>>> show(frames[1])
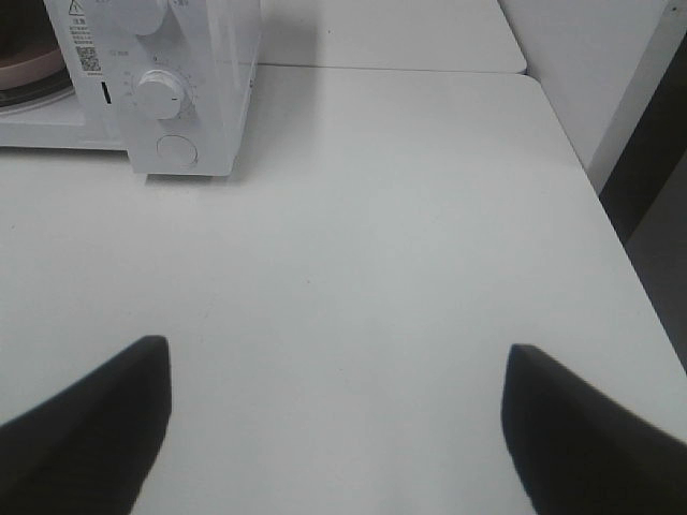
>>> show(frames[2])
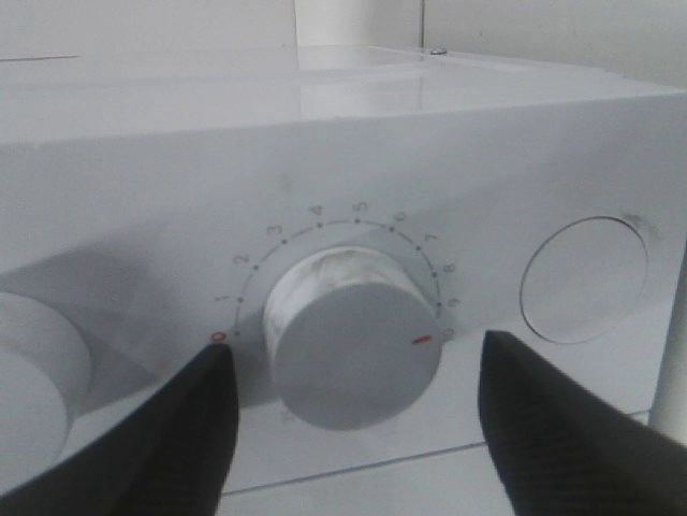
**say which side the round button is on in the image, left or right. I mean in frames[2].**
right

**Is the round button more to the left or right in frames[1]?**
left

